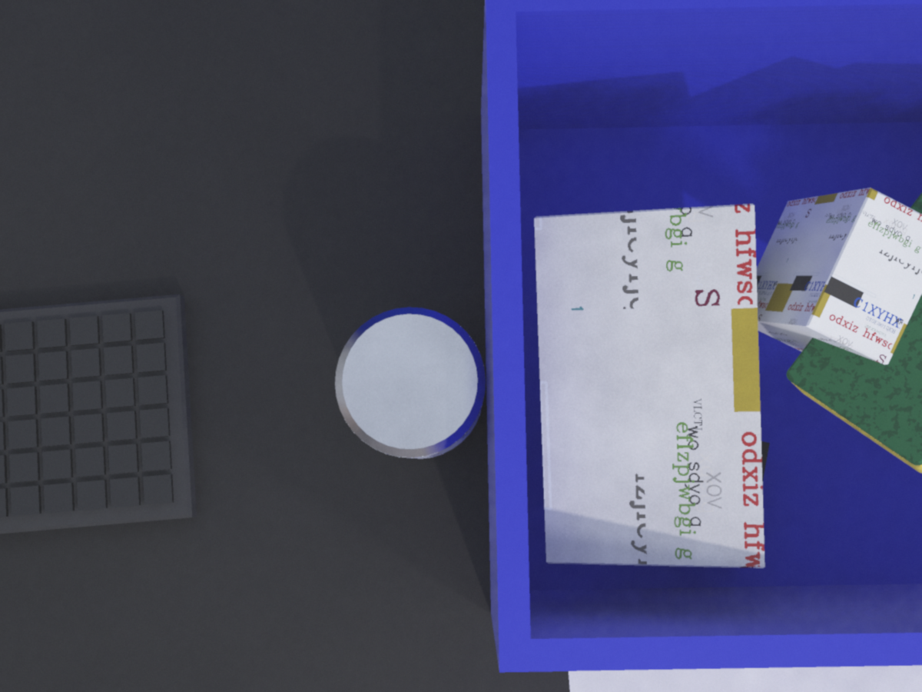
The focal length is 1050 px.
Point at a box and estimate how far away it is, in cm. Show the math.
Location: (651, 387)
Edges: (644, 210), (656, 565)
Size in pixels = sqrt((656 - 644)^2 + (565 - 210)^2) = 355 px
Actual size ≈ 16.3 cm
Depth = focal length * actual size / size in pixels = 1050 * 16.3 / 355 = 48.2 cm
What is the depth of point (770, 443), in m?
0.61
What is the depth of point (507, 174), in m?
0.46
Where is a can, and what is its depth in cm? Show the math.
Location: (411, 383)
Edges: (337, 365), (483, 399)
Size in pixels = sqrt((483 - 337)^2 + (399 - 365)^2) = 150 px
Actual size ≈ 7.3 cm
Depth = focal length * actual size / size in pixels = 1050 * 7.3 / 150 = 51.1 cm
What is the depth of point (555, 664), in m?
0.44
